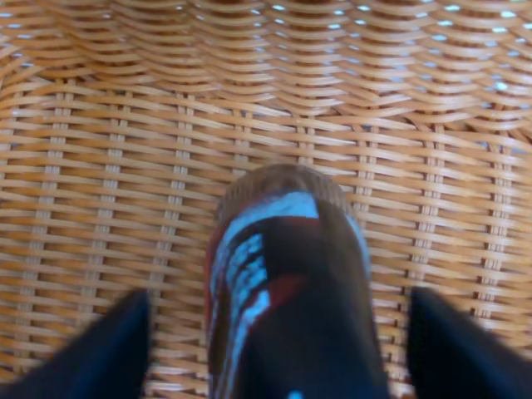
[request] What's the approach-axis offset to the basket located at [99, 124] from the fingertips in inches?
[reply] About 3.4 inches.
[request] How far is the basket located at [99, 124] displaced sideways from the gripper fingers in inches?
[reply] Maybe 2.5 inches to the left.
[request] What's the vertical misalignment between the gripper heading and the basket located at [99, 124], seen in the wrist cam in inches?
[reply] 1.1 inches up in the tool frame.
